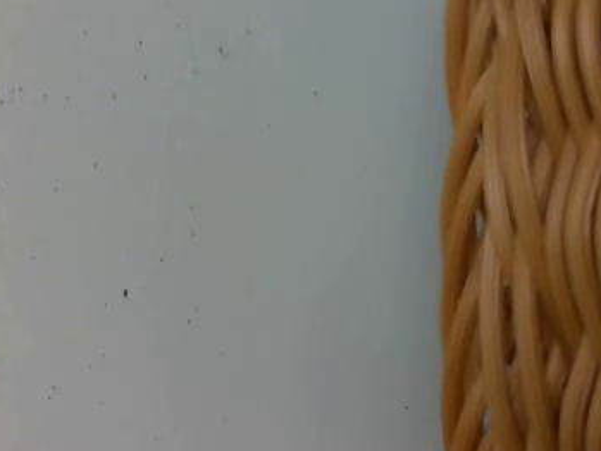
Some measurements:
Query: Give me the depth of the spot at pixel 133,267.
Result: roughly 9.3 in
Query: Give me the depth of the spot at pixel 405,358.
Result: roughly 11.3 in
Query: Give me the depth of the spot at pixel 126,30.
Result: roughly 9.3 in
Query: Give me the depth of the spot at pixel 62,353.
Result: roughly 8.9 in
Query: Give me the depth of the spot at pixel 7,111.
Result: roughly 8.7 in
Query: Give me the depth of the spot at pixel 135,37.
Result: roughly 9.4 in
